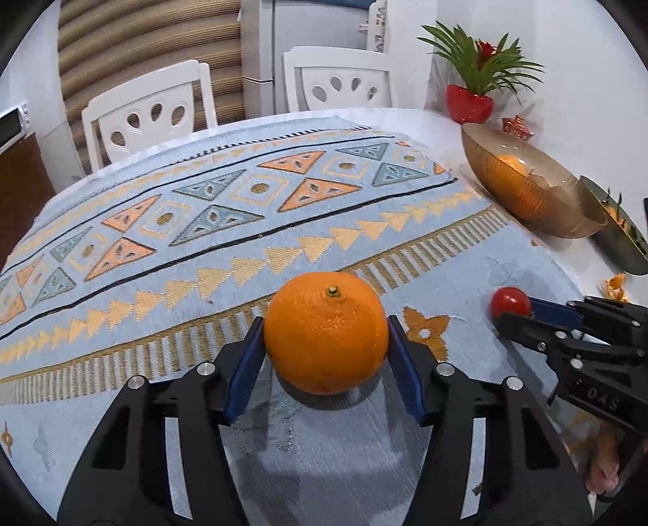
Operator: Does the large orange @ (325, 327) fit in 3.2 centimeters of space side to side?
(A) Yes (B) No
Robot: B
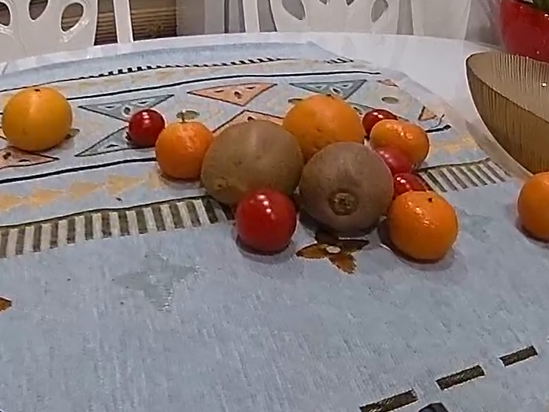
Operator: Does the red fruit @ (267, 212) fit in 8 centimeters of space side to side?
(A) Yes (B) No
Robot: A
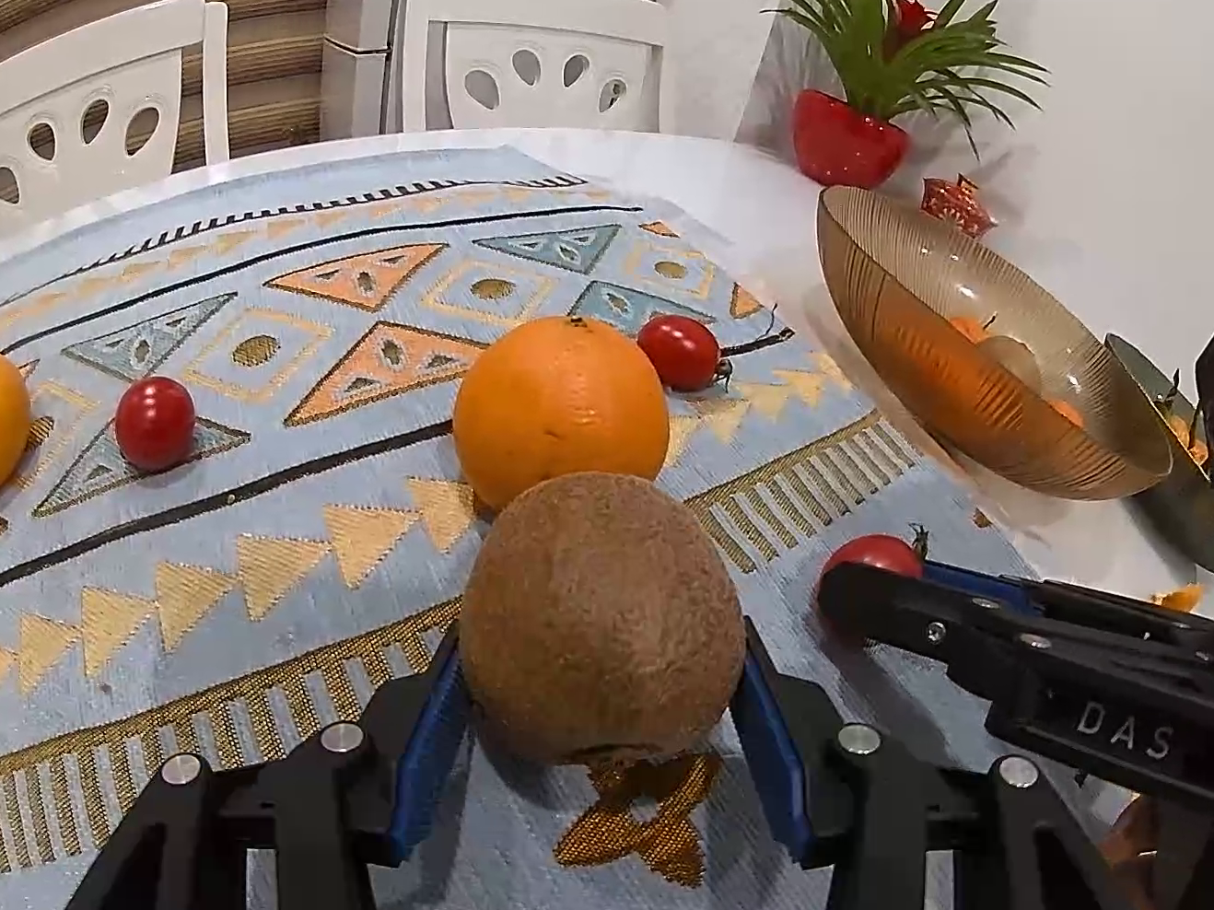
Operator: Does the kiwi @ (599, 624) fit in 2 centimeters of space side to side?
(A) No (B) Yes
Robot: A
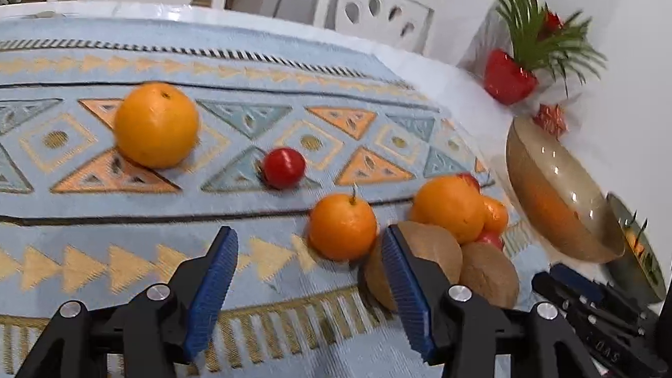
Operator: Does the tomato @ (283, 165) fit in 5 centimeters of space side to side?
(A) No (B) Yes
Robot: B
